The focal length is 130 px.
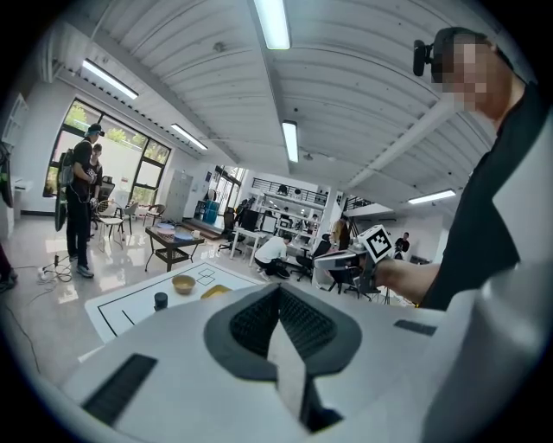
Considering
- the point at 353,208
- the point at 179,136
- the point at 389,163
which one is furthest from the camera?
the point at 353,208

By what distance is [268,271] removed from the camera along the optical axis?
8.097 feet

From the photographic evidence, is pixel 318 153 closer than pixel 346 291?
Yes

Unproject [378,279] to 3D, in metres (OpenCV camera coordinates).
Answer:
(0.243, 0.147, 0.253)

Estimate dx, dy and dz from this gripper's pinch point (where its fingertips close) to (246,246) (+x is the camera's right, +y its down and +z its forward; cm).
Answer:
(-81.7, 66.1, 325.3)

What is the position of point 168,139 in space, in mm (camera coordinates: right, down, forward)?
(-3417, -2510, 3032)

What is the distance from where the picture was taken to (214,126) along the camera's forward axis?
2510 millimetres

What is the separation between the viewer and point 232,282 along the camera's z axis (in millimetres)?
742

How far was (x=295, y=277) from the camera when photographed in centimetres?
289.0

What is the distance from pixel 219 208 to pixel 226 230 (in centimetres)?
223.5

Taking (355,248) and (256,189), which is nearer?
(355,248)

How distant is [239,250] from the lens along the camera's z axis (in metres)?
3.50

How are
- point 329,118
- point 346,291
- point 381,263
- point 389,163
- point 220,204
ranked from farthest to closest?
point 220,204 → point 346,291 → point 389,163 → point 329,118 → point 381,263

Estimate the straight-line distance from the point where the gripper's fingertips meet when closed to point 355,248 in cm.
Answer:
25.6

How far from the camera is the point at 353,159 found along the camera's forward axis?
8.167 feet

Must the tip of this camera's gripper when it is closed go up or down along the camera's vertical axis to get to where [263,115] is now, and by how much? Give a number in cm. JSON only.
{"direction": "up", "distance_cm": 187.4}

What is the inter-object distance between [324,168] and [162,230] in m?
3.74

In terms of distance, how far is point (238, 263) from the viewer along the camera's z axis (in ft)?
9.15

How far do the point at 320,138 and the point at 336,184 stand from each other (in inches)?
77.35

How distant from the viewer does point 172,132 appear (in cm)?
295.6

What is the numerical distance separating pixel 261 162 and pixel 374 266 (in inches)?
175.84

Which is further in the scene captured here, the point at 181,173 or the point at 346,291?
the point at 181,173

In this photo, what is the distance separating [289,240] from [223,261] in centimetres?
150.2

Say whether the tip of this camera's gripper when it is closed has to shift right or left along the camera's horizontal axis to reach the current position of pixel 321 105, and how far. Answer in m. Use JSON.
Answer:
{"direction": "right", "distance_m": 0.619}

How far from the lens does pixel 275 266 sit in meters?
2.44

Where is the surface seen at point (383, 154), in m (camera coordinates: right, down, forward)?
(1.923, -1.177, 1.843)

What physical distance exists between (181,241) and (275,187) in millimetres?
4046
